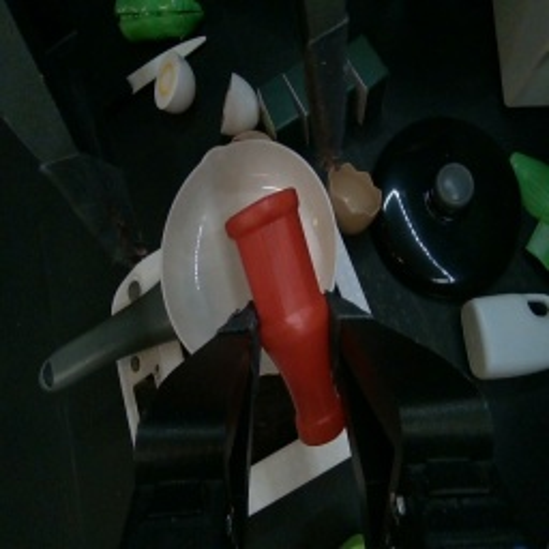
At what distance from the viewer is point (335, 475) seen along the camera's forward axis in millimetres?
272

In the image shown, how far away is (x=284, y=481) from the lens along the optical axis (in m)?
0.240

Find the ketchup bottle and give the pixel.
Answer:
(286,307)

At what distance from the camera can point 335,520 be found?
26.5cm

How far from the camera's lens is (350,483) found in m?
0.270

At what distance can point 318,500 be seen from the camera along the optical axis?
10.60 inches

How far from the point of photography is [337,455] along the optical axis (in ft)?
0.793

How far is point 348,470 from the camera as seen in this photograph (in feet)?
0.893

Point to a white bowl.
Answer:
[206,232]

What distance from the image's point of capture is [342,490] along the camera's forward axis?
0.269 metres
